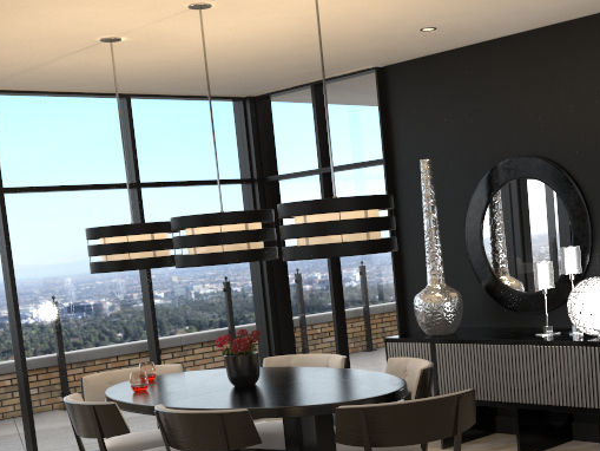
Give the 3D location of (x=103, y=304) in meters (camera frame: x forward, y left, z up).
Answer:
(8.18, 1.51, -0.61)

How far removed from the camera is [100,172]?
8269 mm

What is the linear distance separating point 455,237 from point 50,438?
3.35 metres

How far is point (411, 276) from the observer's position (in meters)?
7.89

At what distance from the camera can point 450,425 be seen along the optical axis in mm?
4341

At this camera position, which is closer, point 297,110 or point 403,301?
point 403,301

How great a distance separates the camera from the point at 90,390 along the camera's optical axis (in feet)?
20.9

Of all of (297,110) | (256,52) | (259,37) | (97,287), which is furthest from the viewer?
(297,110)

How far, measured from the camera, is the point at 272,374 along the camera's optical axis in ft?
19.2

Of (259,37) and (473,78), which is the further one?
(473,78)

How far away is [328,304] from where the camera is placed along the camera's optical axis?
8.64 m

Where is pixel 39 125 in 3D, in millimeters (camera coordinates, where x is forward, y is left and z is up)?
(8000, 1889, 707)

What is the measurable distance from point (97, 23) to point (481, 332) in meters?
3.15

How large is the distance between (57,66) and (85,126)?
4.00 ft

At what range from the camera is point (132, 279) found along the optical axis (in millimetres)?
8365

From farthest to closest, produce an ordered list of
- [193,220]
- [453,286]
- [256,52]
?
[453,286]
[256,52]
[193,220]

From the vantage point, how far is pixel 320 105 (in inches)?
337

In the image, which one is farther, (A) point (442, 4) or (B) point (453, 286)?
(B) point (453, 286)

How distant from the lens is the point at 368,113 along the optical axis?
26.7 ft

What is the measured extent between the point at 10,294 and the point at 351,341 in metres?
2.63

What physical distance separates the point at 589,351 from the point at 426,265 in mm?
2009

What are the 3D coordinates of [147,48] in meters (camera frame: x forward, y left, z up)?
(6.66, 0.91, 1.06)

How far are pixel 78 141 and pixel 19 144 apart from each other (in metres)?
0.46
